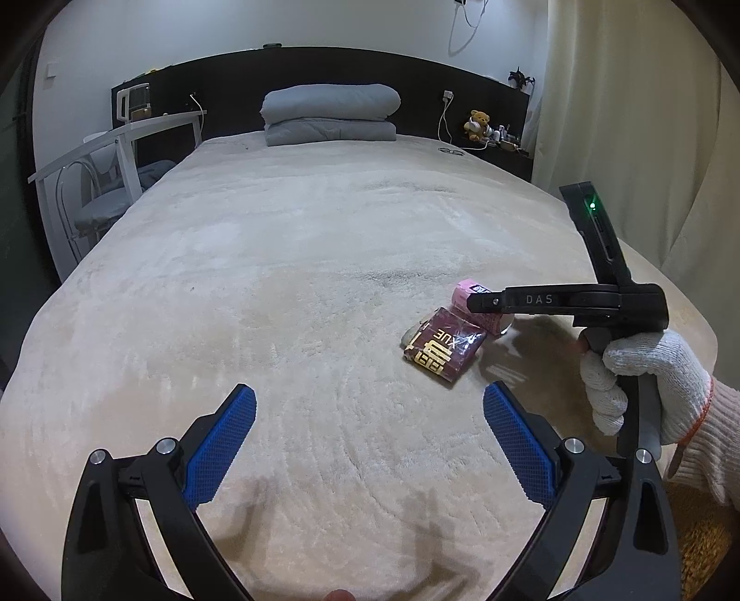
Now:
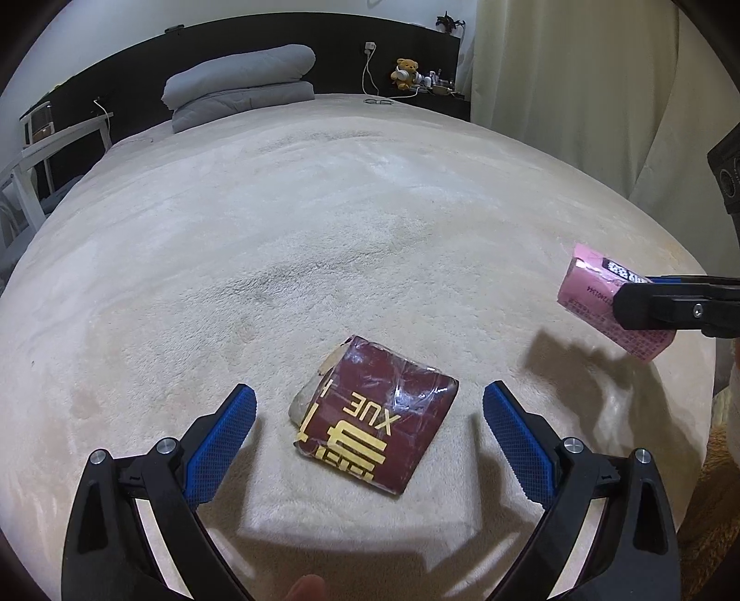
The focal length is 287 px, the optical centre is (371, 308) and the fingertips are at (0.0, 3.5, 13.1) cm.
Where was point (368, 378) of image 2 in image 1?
[446, 324]
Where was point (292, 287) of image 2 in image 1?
[403, 283]
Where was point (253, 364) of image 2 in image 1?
[380, 316]
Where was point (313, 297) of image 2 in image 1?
[414, 290]
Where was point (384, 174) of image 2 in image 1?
[457, 225]
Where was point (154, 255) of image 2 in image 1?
[305, 245]
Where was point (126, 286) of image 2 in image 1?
[288, 259]
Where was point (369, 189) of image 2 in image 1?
[448, 235]
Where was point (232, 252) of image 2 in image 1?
[369, 256]
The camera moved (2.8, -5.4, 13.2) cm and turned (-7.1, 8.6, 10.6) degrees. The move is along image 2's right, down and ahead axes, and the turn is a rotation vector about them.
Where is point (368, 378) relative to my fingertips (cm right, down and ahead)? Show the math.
In image 1: (446, 324)
Lens distortion: small
Without the rotation = (446, 324) rotated by (7.1, -8.6, -10.6) degrees = (400, 279)
Disparity in y = 279 - 378 = -99 px
Pixels from centre = 279 - 308 = -29 px
Depth = (focal length × move down - pixels from centre × move ahead) / disparity = (287 × (-5.4) - (-29) × 13.2) / (-99) = (-1549.8 - (-382.8)) / (-99) = -1167 / (-99) = 11.8 cm
Right of the camera = (x - centre x) × depth / focal length = (368 - 371) × 11.8 / 287 = -0.1 cm
Down from the camera = (y - centre y) × depth / focal length = (378 - 308) × 11.8 / 287 = 2.9 cm
From the fingertips = (right, down, depth) - fingertips = (-0.1, 2.9, 11.8) - (0.0, 3.5, 13.1) = (-0.1, -0.6, -1.3) cm
Would the fingertips close on that exact spot? yes
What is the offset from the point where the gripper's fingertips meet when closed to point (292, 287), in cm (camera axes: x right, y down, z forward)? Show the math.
In image 1: (403, 283)
Lens distortion: small
Without the rotation = (403, 283) rotated by (7.1, -8.6, -10.6) degrees = (352, 245)
Disparity in x = 352 - 292 = 60 px
Pixels from centre = 352 - 371 = -19 px
Depth = (focal length × move right - pixels from centre × move ahead) / disparity = (287 × 2.8 - (-19) × 13.2) / 60 = (803.6 - (-250.8)) / 60 = 1054.4 / 60 = 17.6 cm
Right of the camera ≈ -5.0 cm
Down from the camera ≈ -1.4 cm
From the fingertips = (right, down, depth) - fingertips = (-5.0, -1.4, 17.6) - (0.0, 3.5, 13.1) = (-5.0, -4.9, 4.5) cm
Would the fingertips close on that exact spot? no
